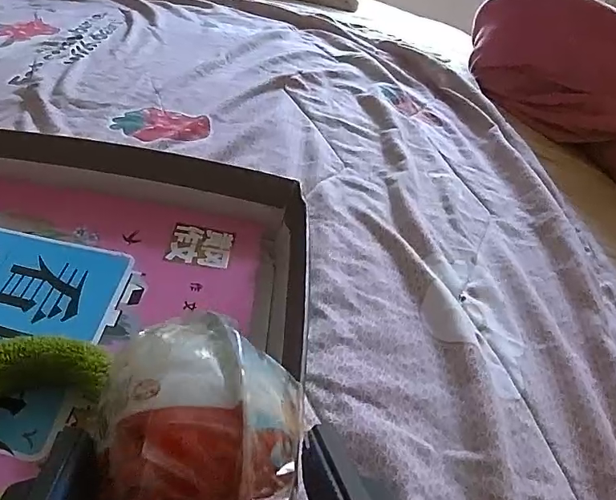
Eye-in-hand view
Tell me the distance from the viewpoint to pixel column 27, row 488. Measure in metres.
Somewhere near 0.075 m.
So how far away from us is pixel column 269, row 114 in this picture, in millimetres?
I'd estimate 401 mm.
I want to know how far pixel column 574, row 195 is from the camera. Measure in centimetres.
48.6 cm from the camera.
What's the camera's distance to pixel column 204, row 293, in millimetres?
Its depth is about 213 mm.
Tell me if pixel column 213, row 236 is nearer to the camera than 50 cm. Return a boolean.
True
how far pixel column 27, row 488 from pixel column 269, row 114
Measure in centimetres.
Estimated: 36.3 cm.
